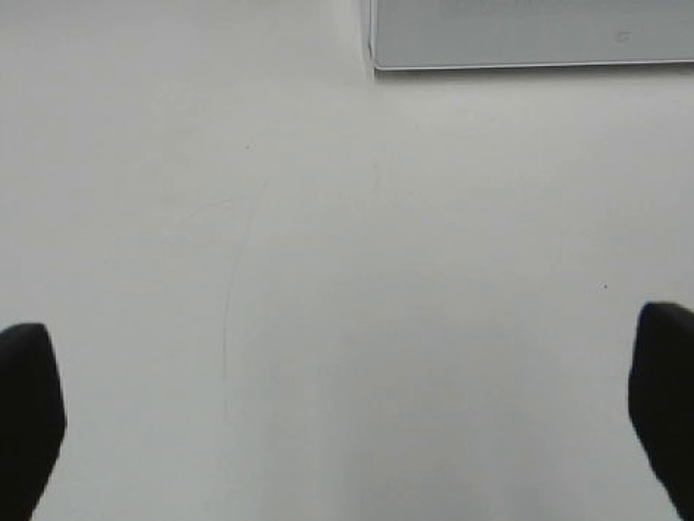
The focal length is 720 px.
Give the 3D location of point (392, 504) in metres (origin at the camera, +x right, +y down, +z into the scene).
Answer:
(0.022, 0.116, 0.358)

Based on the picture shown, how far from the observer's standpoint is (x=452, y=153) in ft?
1.615

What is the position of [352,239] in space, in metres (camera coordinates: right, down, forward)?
(0.004, -0.013, 0.450)

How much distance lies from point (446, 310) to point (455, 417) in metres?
0.064

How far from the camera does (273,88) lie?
1.753 feet

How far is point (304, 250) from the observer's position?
0.446 m

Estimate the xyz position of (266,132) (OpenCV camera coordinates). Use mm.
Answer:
(-57, -90, 507)

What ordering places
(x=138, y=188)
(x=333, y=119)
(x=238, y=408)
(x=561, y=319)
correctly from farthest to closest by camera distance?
(x=333, y=119), (x=138, y=188), (x=561, y=319), (x=238, y=408)

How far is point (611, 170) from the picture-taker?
0.481 meters

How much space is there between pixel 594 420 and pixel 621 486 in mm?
33

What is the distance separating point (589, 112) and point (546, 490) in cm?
27.7

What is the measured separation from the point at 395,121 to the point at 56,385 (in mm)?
418

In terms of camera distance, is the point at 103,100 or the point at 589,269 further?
the point at 103,100

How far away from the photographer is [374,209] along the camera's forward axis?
18.31 inches

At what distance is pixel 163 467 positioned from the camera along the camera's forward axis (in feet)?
1.212

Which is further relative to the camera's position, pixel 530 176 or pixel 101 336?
pixel 530 176

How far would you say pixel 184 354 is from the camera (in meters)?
0.406

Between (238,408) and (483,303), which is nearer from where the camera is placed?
(238,408)

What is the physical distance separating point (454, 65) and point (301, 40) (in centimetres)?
12.9

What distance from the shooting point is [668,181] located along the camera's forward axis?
0.475m

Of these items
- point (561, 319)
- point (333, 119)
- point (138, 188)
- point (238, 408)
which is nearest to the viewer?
point (238, 408)

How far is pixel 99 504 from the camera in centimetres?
35.9

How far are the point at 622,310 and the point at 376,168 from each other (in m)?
0.178
